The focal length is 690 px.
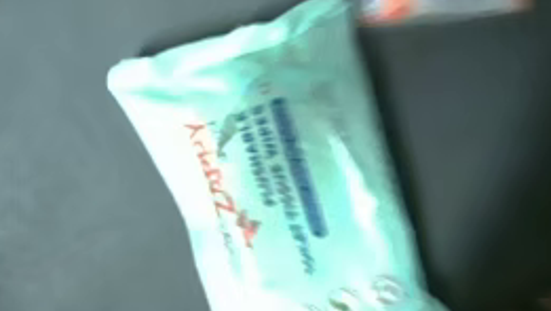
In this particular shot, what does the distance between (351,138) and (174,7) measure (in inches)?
2.98

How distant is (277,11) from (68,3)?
2.78 inches

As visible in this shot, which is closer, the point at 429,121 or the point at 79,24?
the point at 79,24

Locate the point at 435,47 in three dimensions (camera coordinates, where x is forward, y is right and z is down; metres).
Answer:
(0.259, 0.061, -0.040)

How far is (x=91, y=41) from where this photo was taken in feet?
0.79

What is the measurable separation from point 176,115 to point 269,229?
0.05 meters

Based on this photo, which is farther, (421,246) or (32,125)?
(421,246)

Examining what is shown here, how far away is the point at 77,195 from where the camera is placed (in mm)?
245

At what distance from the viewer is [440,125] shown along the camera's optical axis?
26.2 cm

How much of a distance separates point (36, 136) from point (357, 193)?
11.2cm

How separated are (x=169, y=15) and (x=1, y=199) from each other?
0.09 metres

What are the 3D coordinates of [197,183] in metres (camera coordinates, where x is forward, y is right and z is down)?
(0.227, -0.025, 0.009)

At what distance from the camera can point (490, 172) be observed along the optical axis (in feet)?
0.88

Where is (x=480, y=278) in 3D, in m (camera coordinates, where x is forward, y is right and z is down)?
(0.271, 0.083, 0.050)

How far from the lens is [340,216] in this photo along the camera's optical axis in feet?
0.77

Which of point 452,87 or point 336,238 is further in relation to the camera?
point 452,87

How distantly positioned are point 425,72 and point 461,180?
0.146 ft

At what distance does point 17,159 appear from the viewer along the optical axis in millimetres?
240

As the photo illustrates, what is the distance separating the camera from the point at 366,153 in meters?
0.23

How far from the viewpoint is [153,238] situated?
0.25 m

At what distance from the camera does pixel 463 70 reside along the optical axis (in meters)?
0.26
